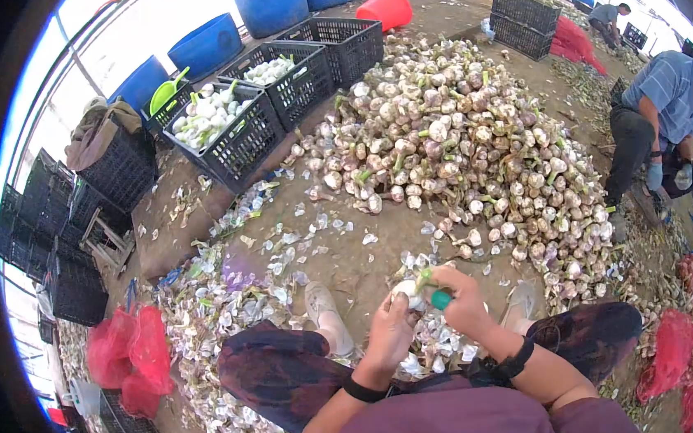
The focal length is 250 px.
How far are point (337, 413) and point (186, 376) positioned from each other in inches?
27.60

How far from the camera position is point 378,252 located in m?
0.79

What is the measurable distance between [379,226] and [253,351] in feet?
1.93

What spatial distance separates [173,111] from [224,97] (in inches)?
21.87

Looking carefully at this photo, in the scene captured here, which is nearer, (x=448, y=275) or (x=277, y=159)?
(x=448, y=275)

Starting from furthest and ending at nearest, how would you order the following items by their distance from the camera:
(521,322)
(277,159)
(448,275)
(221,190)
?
1. (277,159)
2. (221,190)
3. (521,322)
4. (448,275)

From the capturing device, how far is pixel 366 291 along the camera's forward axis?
0.74 meters

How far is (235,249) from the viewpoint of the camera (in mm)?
899

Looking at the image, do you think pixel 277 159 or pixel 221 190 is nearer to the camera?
pixel 221 190

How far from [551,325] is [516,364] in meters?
0.29

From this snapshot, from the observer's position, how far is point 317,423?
28.0 cm

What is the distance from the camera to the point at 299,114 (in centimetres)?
91.8

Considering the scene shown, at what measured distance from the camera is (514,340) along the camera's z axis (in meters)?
0.26

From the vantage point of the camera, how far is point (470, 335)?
28.1cm

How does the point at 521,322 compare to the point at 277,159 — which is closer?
the point at 521,322

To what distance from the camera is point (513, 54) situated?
3.926 feet

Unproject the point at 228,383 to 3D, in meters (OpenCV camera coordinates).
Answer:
(-0.178, 0.230, 0.274)

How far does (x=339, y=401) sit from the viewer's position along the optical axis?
0.30 meters

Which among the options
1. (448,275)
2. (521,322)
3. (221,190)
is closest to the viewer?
(448,275)

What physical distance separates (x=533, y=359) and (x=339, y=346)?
487 millimetres

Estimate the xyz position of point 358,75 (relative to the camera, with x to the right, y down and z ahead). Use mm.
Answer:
(31, -614, 985)

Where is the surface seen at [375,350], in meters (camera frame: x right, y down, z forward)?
(0.035, 0.191, 0.324)

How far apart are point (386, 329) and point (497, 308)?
0.53 meters
